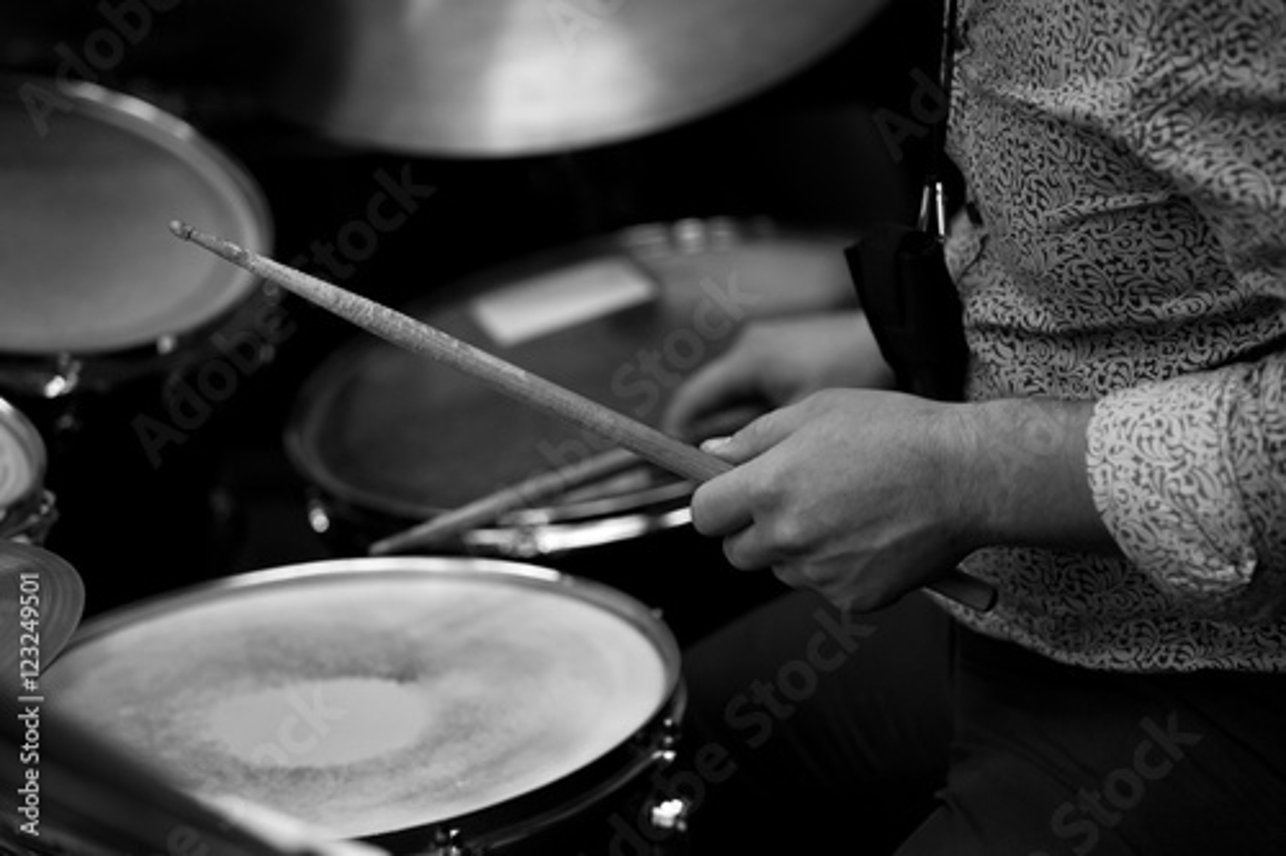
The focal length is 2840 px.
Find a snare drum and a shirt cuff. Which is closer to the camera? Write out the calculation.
Snare drum: at (397, 697), depth ≈ 154.1 cm
Shirt cuff: at (1174, 487), depth ≈ 129.8 cm
Comparison: 129.8 < 154.1
Answer: shirt cuff
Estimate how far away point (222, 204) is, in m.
2.019
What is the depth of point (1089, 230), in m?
1.378
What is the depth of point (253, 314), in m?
1.960
